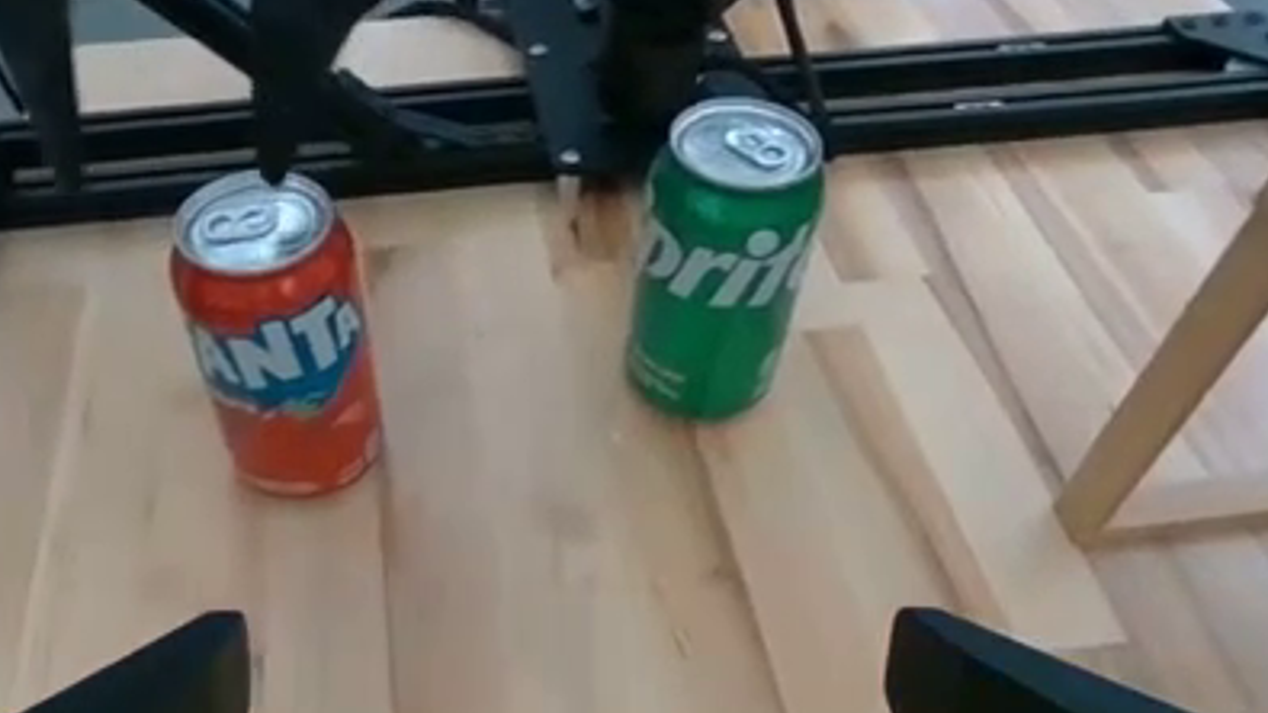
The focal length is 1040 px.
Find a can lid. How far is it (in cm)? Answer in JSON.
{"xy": [743, 142], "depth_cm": 37.5}
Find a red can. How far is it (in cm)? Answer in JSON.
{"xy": [268, 284], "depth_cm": 34.5}
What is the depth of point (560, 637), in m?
0.390
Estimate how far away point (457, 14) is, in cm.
67.6
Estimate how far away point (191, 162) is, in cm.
56.8
